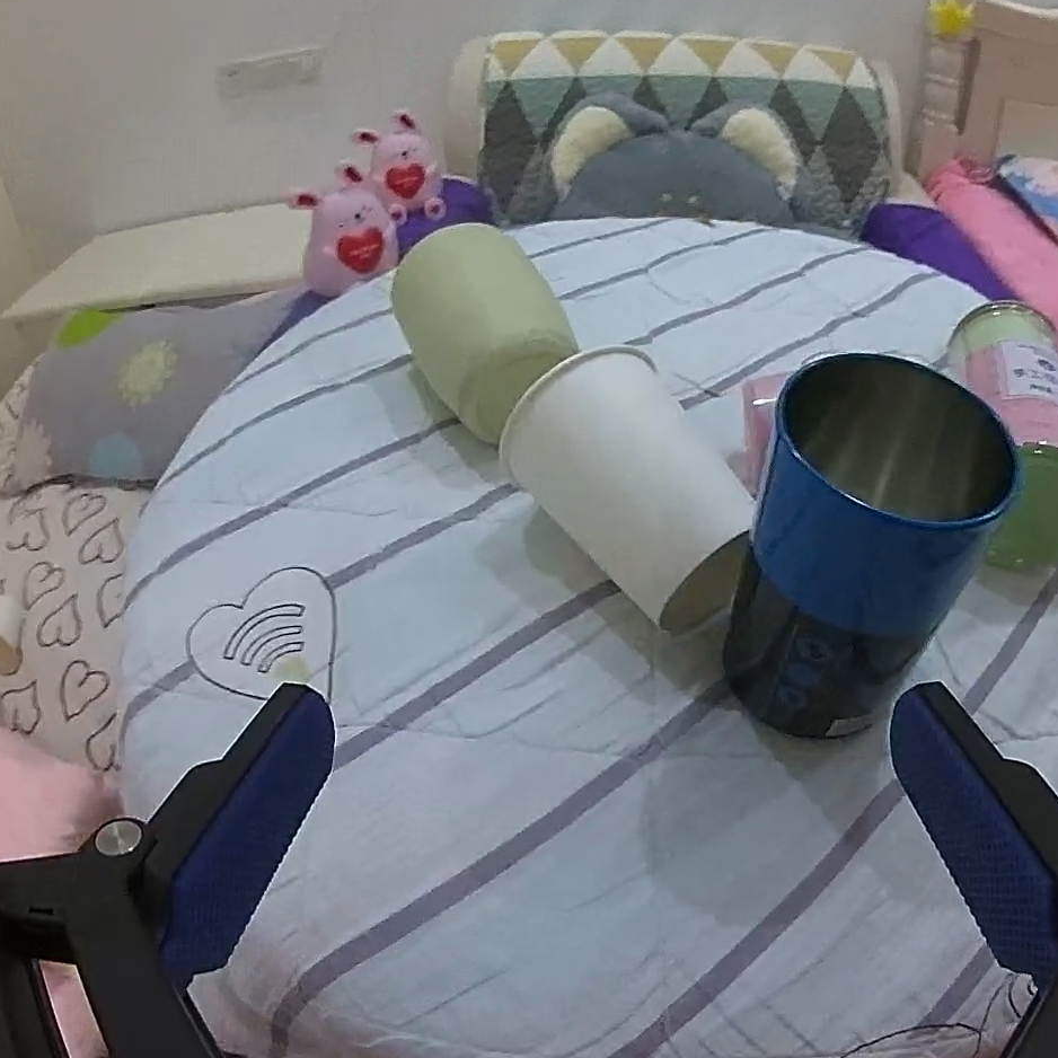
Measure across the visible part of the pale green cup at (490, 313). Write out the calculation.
True size ≈ 7.6 cm
Edges: (421, 376), (538, 271)
Size in pixels = √((538 − 421)² + (376 − 271)²) = 157 px
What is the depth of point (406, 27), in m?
1.061
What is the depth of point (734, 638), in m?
0.216
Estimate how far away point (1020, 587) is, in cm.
25.5
